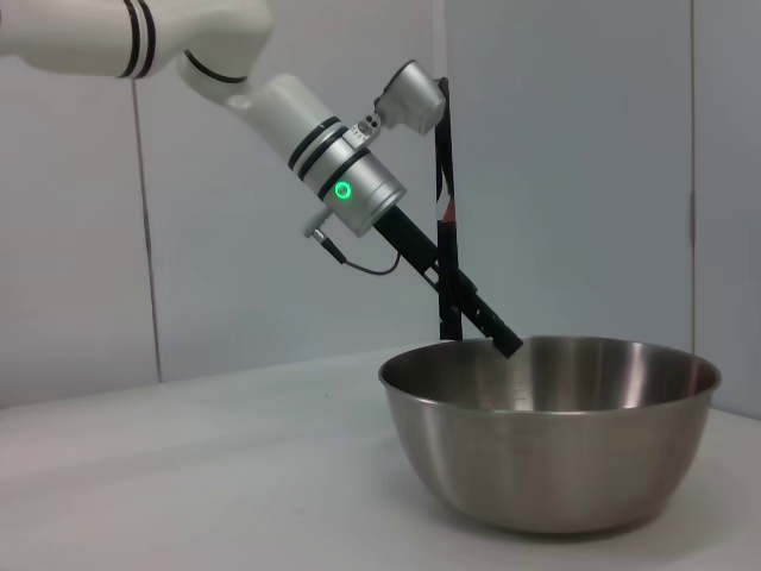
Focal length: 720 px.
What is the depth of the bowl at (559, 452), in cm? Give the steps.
Physical size: about 18.1 cm
Edge pixels: (400, 435), (700, 435)
Size in pixels = 700 - 400 = 300 px
Distance from the camera = focal length * physical size / size in pixels = 720 * 18.1 / 300 = 43.4 cm
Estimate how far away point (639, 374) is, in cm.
52.9
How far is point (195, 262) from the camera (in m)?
0.880
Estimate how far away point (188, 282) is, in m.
0.878
